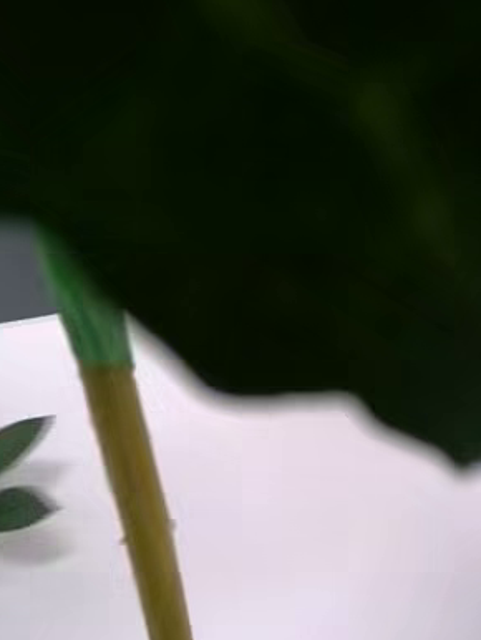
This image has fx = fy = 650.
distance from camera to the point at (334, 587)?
about 414 millimeters
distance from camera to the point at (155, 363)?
about 540 millimeters
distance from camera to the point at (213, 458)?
about 472 millimeters
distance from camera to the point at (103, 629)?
about 332 millimeters
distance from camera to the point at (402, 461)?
about 556 millimeters
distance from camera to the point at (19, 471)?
about 396 millimeters
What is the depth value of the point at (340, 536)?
about 455 millimeters
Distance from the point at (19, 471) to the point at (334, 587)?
about 215 millimeters
